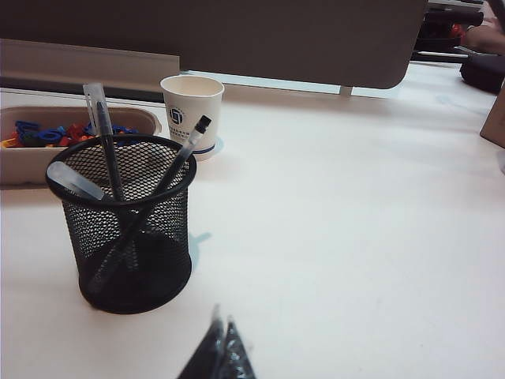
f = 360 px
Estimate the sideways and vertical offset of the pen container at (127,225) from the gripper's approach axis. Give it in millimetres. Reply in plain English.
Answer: Aligning the claw with the pen container at (127,225) in the end effector's frame takes 70 mm to the left and 48 mm down.
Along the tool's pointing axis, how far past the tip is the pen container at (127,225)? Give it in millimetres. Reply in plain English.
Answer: Along where the gripper points, the separation between its tips and the pen container at (127,225) is 106 mm.
